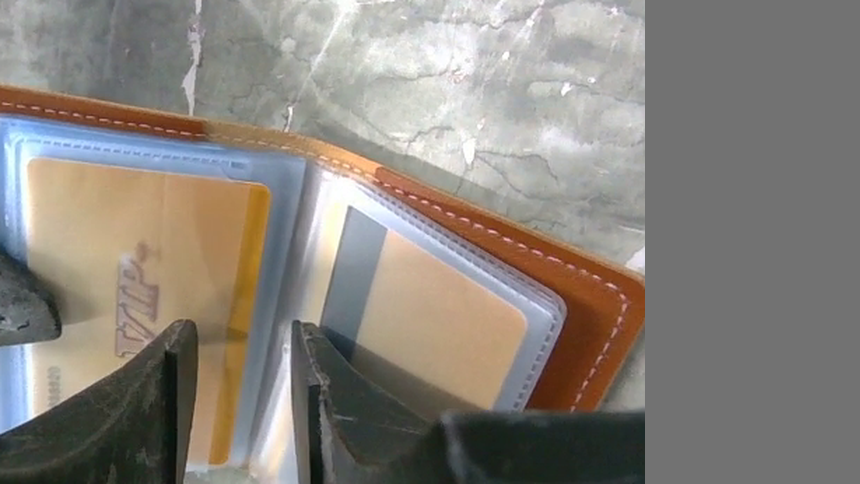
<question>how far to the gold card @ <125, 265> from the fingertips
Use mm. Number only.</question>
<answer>33</answer>
